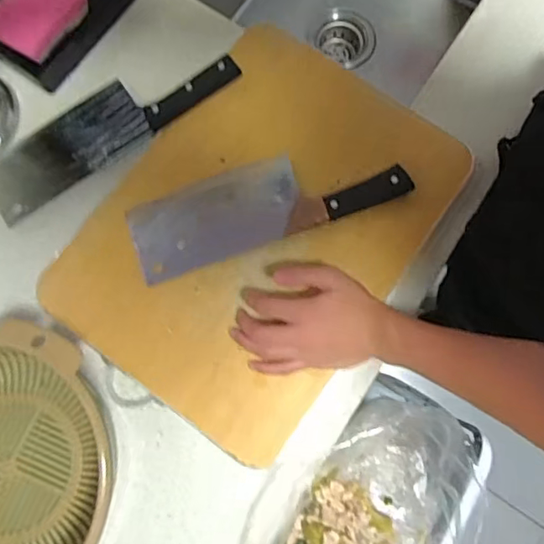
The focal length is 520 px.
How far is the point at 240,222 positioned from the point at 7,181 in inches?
9.95

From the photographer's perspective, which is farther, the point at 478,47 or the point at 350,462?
the point at 478,47

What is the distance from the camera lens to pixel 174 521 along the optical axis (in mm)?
515

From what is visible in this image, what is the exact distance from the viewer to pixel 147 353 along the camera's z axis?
1.698ft

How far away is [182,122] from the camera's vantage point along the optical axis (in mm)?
554

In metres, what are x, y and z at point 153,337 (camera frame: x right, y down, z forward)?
(-0.116, 0.063, 0.521)

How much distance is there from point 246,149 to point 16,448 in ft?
1.206

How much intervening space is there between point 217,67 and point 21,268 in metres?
0.294

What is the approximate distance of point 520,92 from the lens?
0.571m

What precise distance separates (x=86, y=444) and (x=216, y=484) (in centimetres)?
13.0

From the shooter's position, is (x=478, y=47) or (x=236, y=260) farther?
(x=478, y=47)

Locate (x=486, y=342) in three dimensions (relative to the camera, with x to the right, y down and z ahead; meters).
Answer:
(0.162, 0.053, 0.395)

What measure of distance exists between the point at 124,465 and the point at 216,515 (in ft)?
0.325

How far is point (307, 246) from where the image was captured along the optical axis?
0.536 meters

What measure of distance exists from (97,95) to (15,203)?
0.146 metres

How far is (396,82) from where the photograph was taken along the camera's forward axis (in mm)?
809

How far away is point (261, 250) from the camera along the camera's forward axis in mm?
534

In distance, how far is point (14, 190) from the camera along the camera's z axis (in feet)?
1.830

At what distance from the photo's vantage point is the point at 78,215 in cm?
55.5

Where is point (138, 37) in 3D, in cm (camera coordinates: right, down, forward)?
(-15.3, -26.9, 58.9)
